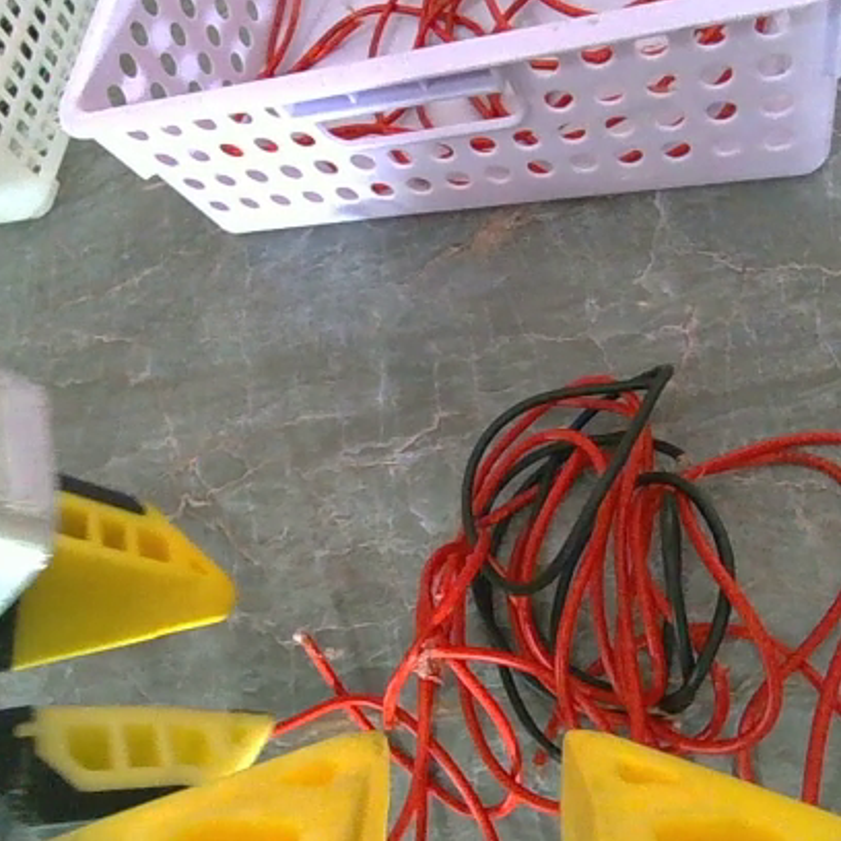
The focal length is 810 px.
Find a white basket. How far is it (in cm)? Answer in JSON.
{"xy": [627, 102], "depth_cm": 22.9}
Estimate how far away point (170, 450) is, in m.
0.316
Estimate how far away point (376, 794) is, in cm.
8.2
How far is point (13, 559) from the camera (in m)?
0.131
